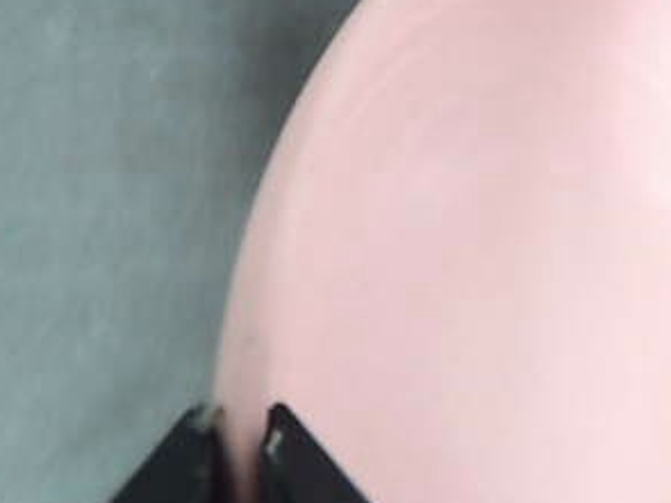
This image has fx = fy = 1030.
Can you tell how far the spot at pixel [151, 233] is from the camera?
14.4 inches.
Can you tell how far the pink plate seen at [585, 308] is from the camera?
8.1 inches.
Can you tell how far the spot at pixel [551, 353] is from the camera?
7.8 inches.
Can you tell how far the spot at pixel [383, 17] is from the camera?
6.4 inches.
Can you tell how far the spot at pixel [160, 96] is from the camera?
14.6 inches.
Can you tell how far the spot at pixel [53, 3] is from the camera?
14.8 inches.
